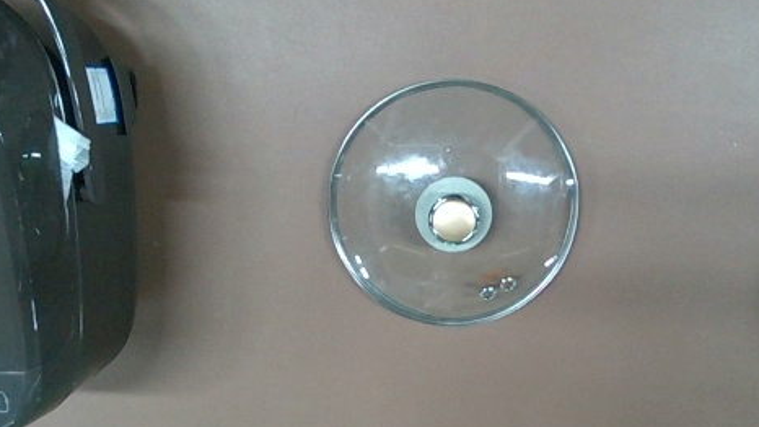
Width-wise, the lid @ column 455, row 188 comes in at 23.7 cm.
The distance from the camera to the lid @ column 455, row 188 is 57.3 cm.
